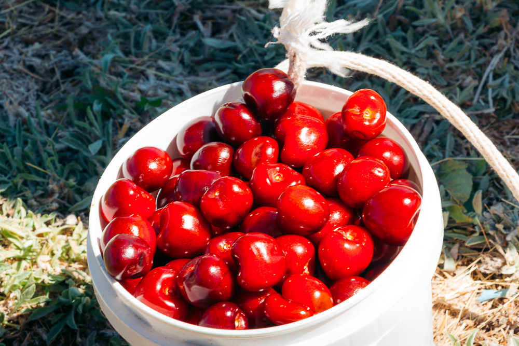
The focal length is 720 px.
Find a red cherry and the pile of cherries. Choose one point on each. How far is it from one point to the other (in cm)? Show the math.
Red cherry: at (393, 216), depth ≈ 28.0 cm
Pile of cherries: at (260, 211), depth ≈ 30.3 cm
Gap in the image plane ≈ 5.1 cm
Depth gap = 30.3 − 28.0 = 2.3 cm
Straight-line distance = √(gap in the image plane² + depth gap²) = √(5.1² + 2.3²) = 5.6 cm
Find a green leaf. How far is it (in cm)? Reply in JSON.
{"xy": [456, 179], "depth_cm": 43.9}
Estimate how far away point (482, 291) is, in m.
0.401
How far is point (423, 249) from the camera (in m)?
0.278
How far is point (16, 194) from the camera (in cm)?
47.2
